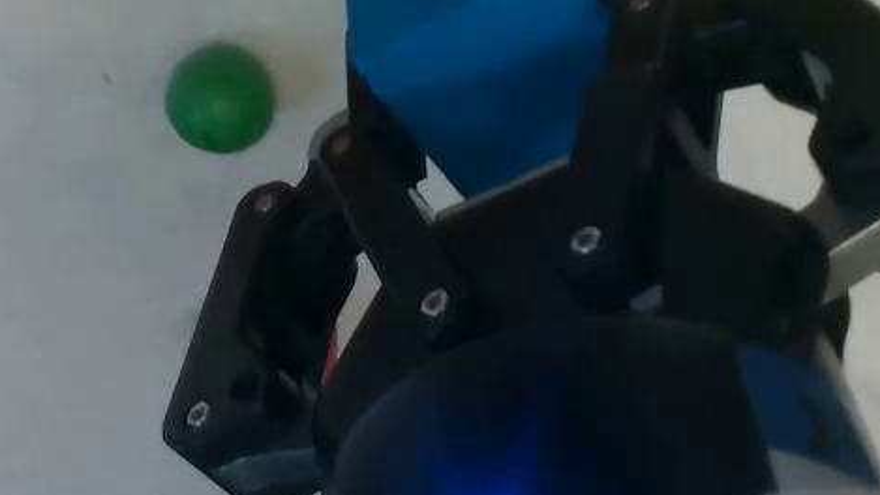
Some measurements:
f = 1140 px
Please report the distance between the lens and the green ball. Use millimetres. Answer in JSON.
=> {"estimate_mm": 443}
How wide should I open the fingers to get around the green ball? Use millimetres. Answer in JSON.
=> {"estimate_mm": 43}
